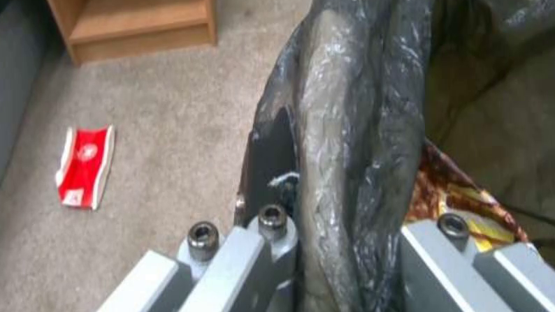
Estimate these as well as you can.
How wide is the red-and-white packet at (x=81, y=176), so I know how far to open the claw? 104 mm
Distance of the red-and-white packet at (x=81, y=176) from the lens? 688 mm
